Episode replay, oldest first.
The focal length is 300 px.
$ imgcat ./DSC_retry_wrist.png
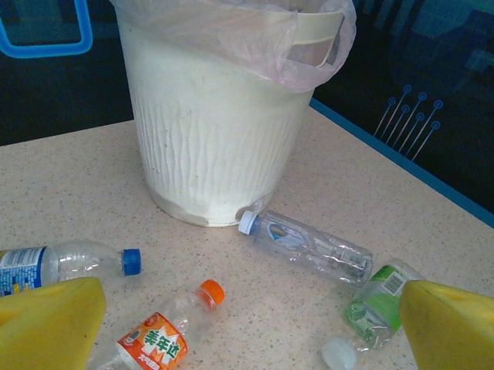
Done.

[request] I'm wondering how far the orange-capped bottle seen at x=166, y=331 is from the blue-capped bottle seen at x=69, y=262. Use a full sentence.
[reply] The Euclidean distance from the blue-capped bottle seen at x=69, y=262 to the orange-capped bottle seen at x=166, y=331 measures 13.6 centimetres.
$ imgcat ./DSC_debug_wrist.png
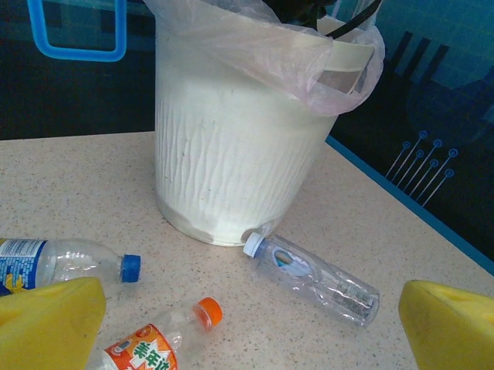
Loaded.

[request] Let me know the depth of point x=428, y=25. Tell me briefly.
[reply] The depth of point x=428, y=25 is 61.8 centimetres.
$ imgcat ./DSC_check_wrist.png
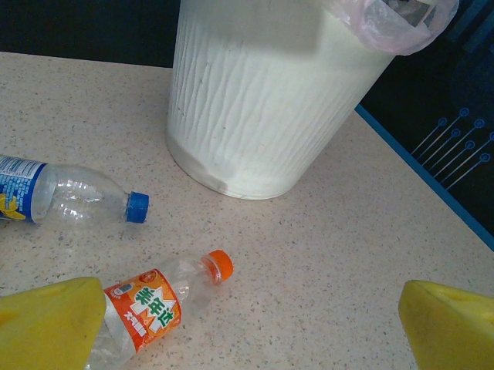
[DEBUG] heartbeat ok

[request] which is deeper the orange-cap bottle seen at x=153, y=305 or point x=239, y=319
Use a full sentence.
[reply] Comparing the orange-cap bottle seen at x=153, y=305 with point x=239, y=319, the object at greater depth is point x=239, y=319.
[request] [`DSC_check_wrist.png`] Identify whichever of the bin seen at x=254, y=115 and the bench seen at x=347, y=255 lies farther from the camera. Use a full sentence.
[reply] Ranking the bin seen at x=254, y=115 and the bench seen at x=347, y=255 by depth, the farther comes out as the bench.
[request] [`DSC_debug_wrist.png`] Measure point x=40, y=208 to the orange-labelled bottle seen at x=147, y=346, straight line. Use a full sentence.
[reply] As the crow flies, point x=40, y=208 to the orange-labelled bottle seen at x=147, y=346 is 27.6 centimetres.
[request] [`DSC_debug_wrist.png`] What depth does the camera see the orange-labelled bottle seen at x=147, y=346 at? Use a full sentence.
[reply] The orange-labelled bottle seen at x=147, y=346 is at a depth of 25.4 centimetres.
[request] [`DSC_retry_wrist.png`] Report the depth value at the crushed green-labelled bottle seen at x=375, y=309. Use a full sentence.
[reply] The z-distance from the camera to the crushed green-labelled bottle seen at x=375, y=309 is 32.3 centimetres.
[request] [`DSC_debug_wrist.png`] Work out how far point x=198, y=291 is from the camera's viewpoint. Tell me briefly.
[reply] In camera coordinates, point x=198, y=291 has a depth of 37.1 centimetres.
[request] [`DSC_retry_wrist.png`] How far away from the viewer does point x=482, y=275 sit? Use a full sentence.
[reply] By my estimate, point x=482, y=275 is 45.8 centimetres from the camera.
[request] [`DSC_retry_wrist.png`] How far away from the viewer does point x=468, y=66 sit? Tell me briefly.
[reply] The picture puts point x=468, y=66 at a depth of 55.3 centimetres.
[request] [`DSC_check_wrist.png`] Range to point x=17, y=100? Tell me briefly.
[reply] Point x=17, y=100 lies at roughly 39.1 centimetres from the camera.
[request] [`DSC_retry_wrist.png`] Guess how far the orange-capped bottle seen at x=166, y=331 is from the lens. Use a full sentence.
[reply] The orange-capped bottle seen at x=166, y=331 appears at a camera distance of 27.5 centimetres.
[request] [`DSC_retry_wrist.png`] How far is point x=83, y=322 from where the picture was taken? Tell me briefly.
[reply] In camera coordinates, point x=83, y=322 has a depth of 8.4 centimetres.
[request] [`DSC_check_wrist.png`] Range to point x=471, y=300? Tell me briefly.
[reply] The camera is separated from point x=471, y=300 by 7.3 centimetres.
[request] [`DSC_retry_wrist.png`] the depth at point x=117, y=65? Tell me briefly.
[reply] The depth of point x=117, y=65 is 54.5 centimetres.
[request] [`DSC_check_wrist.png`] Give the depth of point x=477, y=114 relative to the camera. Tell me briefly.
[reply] Point x=477, y=114 lies at roughly 58.0 centimetres from the camera.
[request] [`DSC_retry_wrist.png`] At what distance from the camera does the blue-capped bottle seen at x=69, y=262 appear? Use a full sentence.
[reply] In camera coordinates, the blue-capped bottle seen at x=69, y=262 has a depth of 32.0 centimetres.
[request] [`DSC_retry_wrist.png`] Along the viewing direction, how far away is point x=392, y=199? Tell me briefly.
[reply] Point x=392, y=199 is at a depth of 56.4 centimetres.
